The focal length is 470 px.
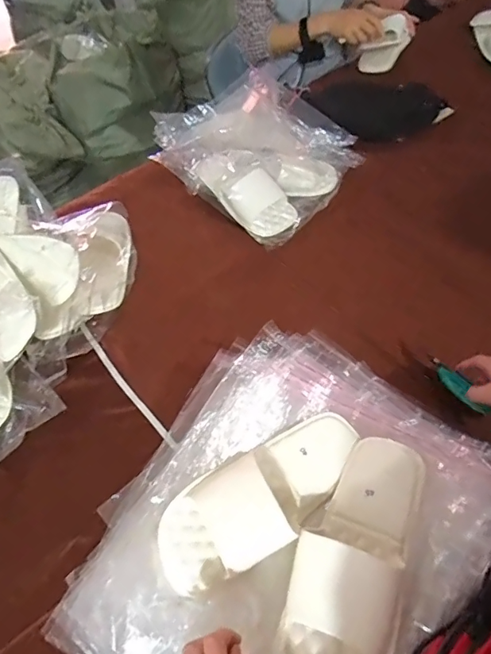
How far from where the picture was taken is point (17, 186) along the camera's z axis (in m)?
0.732

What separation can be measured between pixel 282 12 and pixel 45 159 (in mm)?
1010

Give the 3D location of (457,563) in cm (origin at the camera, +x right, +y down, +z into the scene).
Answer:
(21.6, 24.2, 47.6)

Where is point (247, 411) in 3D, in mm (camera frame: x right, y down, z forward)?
(3, 109, 599)

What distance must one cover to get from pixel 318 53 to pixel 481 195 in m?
0.620

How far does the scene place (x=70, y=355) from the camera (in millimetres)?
701

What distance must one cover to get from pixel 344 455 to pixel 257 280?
0.326 meters

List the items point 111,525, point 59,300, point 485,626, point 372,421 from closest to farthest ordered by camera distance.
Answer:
1. point 485,626
2. point 111,525
3. point 372,421
4. point 59,300

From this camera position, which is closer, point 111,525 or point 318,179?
point 111,525

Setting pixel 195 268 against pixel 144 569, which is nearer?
pixel 144 569

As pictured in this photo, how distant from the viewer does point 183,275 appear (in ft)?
2.657

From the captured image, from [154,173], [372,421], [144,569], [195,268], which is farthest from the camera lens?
[154,173]

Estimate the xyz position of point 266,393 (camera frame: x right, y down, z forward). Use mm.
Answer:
(28, 88, 615)

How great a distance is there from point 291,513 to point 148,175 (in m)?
0.744

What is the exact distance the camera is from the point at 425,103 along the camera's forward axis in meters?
1.034

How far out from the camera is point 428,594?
1.549 feet

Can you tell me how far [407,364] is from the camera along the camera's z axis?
670 millimetres

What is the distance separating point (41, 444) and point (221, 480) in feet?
0.878

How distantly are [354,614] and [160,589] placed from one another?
0.198 metres

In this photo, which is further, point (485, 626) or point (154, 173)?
point (154, 173)

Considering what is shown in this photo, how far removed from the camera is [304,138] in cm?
101.2

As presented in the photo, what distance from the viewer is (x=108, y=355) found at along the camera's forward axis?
72.0 centimetres

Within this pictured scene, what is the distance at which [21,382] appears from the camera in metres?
0.677
